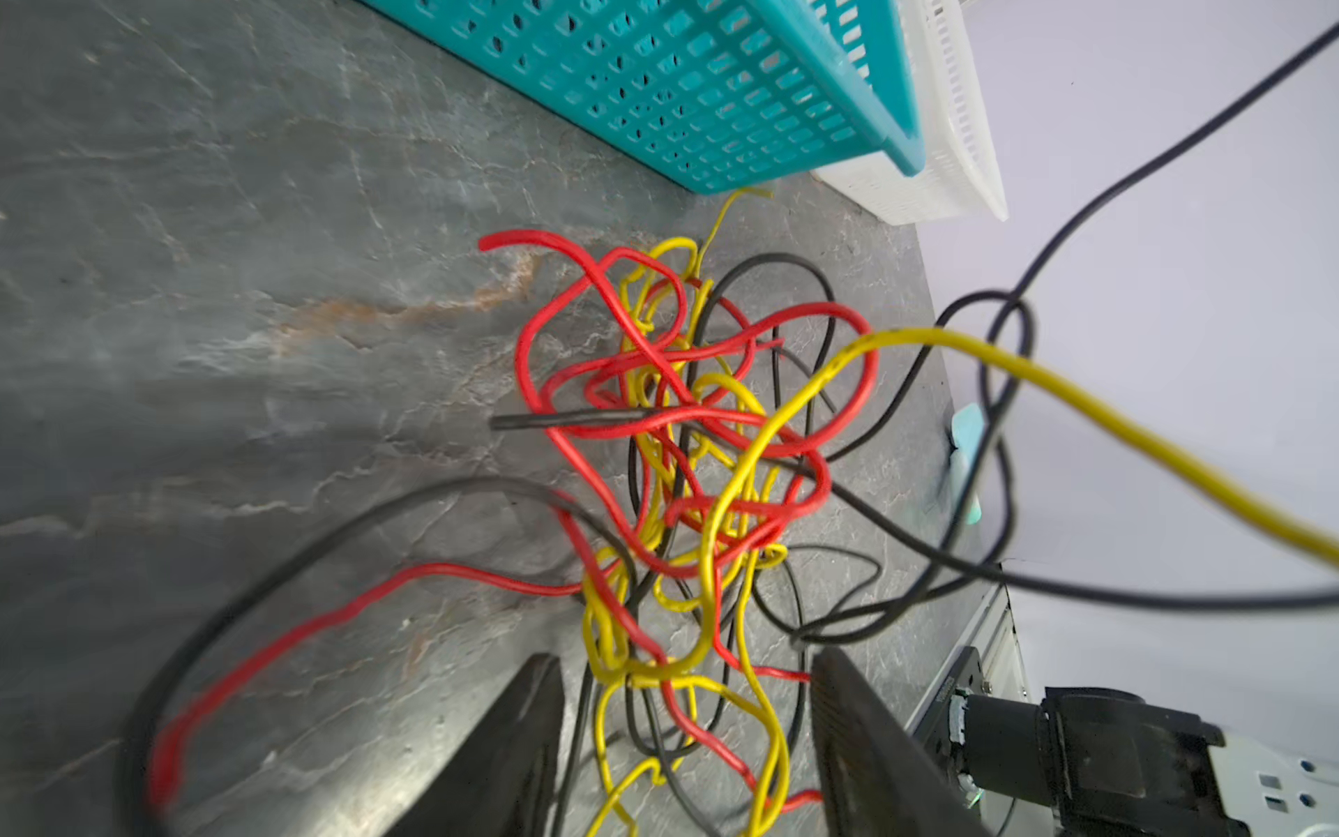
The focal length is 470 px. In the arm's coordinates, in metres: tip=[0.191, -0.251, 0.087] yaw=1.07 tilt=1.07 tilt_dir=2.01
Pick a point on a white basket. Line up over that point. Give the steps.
White basket: pixel (936, 187)
Going straight down, the gripper lands at: (492, 650)
Gap right in the picture: about 0.301 m
Gap up in the picture: about 0.307 m
Picture right, in the arm's axes = (cos(yaw), sin(yaw)) = (cos(1.07), sin(1.07)) = (0.480, 0.877)
Picture up, in the arm's axes = (-sin(yaw), cos(yaw)) = (-0.877, 0.480)
Move = gap right * picture right + gap up * picture up = 0.301 * (0.480, 0.877) + 0.307 * (-0.877, 0.480) = (-0.125, 0.411) m
New position = tip + move = (0.191, -0.251) + (-0.125, 0.411) = (0.066, 0.160) m
Distance to move = sqrt((-0.125)^2 + 0.411^2) = 0.430 m
Lined up already (within 0.02 m)? 0.430 >= 0.02, so no
